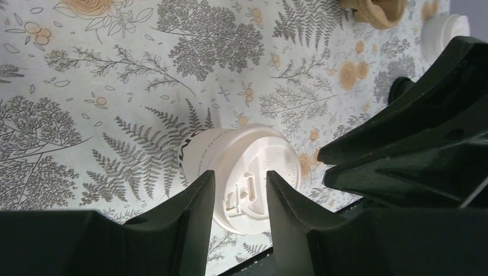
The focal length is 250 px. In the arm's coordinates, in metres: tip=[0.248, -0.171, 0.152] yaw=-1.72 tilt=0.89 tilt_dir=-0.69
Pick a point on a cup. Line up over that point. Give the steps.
Cup: pixel (244, 152)
Where the gripper would land: (221, 162)
Error right in the image ≈ 0.016 m
Error up in the image ≈ 0.007 m
Image right, in the arm's axes = (cos(yaw), sin(yaw)) = (cos(-1.72), sin(-1.72)) = (-0.149, -0.989)
Image up, in the arm's axes = (-sin(yaw), cos(yaw)) = (0.989, -0.149)
Move = error right * image right + error up * image up = 0.016 * (-0.149, -0.989) + 0.007 * (0.989, -0.149) = (0.005, -0.017) m
Goal = tip + move = (0.248, -0.171) + (0.005, -0.017) = (0.253, -0.188) m
Distance to move = sqrt(0.005^2 + (-0.017)^2) = 0.018 m
Already lined up (within 0.02 m)? 0.018 < 0.02, so yes
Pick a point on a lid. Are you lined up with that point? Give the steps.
Lid: pixel (268, 155)
Where the gripper would land: (221, 162)
Error right in the image ≈ 0.039 m
Error up in the image ≈ 0.002 m
Image right, in the arm's axes = (cos(yaw), sin(yaw)) = (cos(-1.72), sin(-1.72)) = (-0.149, -0.989)
Image up, in the arm's axes = (-sin(yaw), cos(yaw)) = (0.989, -0.149)
Move = error right * image right + error up * image up = 0.039 * (-0.149, -0.989) + 0.002 * (0.989, -0.149) = (-0.004, -0.039) m
Goal = tip + move = (0.248, -0.171) + (-0.004, -0.039) = (0.244, -0.210) m
Distance to move = sqrt((-0.004)^2 + (-0.039)^2) = 0.039 m
Lined up (within 0.02 m)? 0.039 >= 0.02, so no
